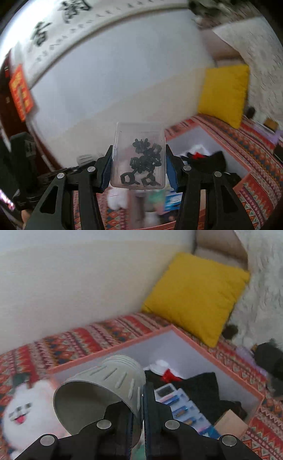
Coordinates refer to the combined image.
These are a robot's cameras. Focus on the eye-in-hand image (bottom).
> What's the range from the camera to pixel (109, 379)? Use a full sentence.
Measured from the camera, pixel (109, 379) is 0.102 m away.
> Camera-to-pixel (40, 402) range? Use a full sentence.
Along the camera's viewing axis, pixel (40, 402) is 0.239 m out.
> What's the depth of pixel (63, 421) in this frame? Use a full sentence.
Judging by eye, pixel (63, 421) is 0.106 m from the camera.
